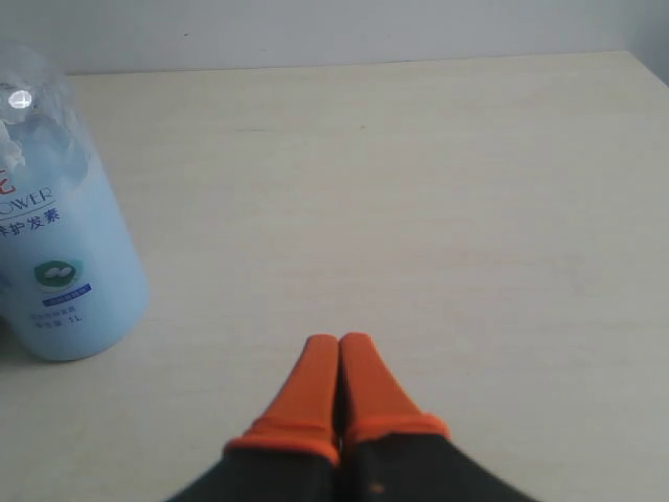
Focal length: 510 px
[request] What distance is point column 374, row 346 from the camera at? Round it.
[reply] 13 in
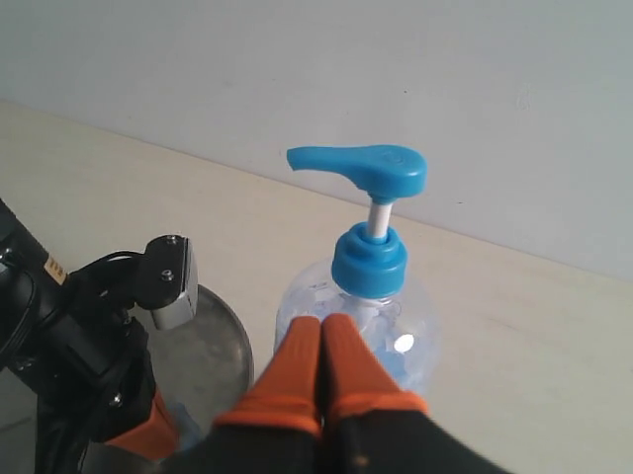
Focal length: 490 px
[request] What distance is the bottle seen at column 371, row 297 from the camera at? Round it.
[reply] 9 in
